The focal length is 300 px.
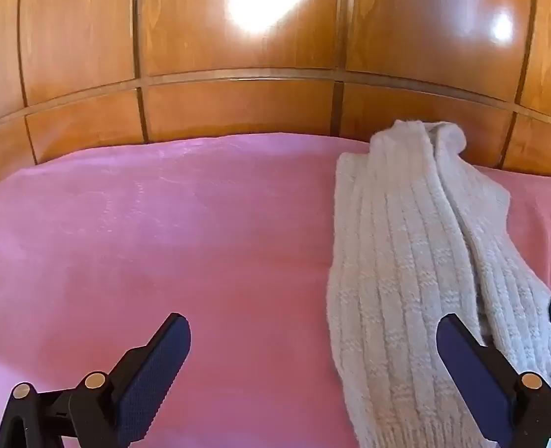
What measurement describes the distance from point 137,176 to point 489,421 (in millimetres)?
499

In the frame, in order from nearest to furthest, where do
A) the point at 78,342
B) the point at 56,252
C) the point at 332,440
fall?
the point at 332,440 → the point at 78,342 → the point at 56,252

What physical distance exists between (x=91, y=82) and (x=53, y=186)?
204 mm

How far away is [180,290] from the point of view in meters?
0.274

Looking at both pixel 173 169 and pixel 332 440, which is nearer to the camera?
pixel 332 440

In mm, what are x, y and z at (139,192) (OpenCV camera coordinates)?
(-200, -46, 411)

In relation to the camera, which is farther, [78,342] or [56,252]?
[56,252]

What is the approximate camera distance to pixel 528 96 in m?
0.422

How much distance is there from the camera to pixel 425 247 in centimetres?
27.0

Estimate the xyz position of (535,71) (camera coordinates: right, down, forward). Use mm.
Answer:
(517, -321, 388)

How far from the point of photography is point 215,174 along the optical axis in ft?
1.415

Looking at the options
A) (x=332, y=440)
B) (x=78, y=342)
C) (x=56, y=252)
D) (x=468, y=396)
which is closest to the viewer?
(x=468, y=396)

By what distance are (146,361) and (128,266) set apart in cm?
25.3

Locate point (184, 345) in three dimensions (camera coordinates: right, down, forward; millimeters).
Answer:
(-35, 45, 105)

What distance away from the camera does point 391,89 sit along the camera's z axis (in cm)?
46.3

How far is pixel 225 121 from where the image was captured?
511mm

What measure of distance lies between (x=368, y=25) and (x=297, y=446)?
544mm

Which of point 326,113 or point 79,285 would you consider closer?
point 79,285

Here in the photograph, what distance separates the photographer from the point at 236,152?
480 millimetres

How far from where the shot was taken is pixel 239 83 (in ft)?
1.549

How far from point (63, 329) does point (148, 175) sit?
0.906ft

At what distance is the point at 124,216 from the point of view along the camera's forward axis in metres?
0.370

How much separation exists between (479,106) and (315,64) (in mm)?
328
